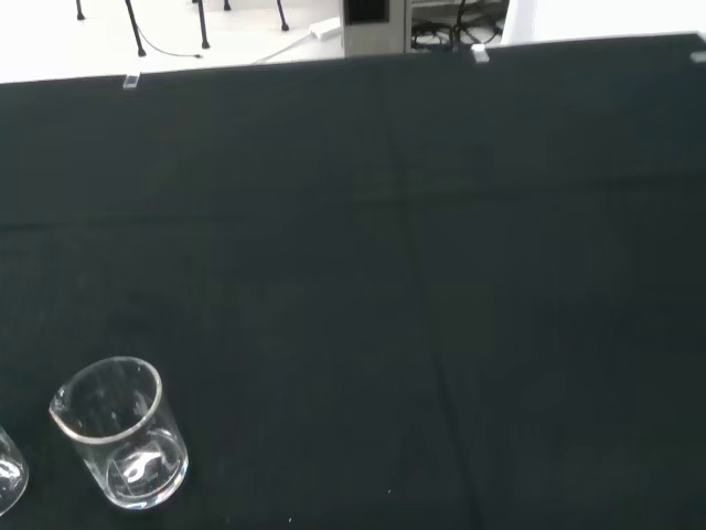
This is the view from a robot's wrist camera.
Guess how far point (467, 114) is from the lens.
about 86.4 cm
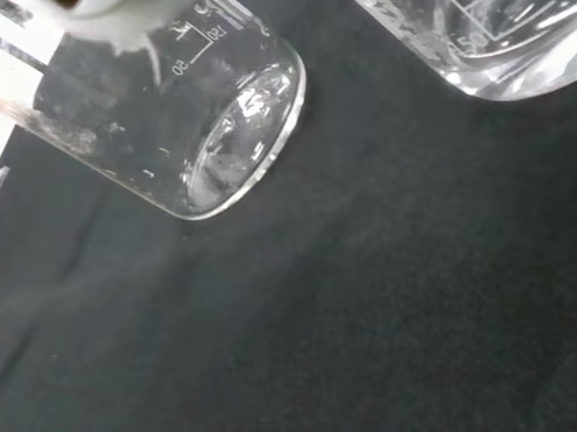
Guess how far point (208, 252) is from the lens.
about 23.4 cm
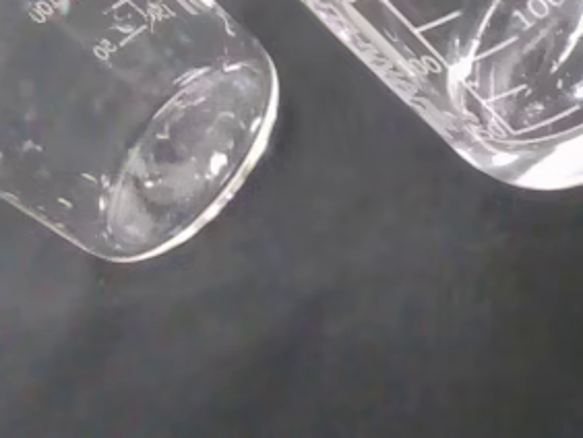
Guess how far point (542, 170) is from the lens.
about 20.6 cm
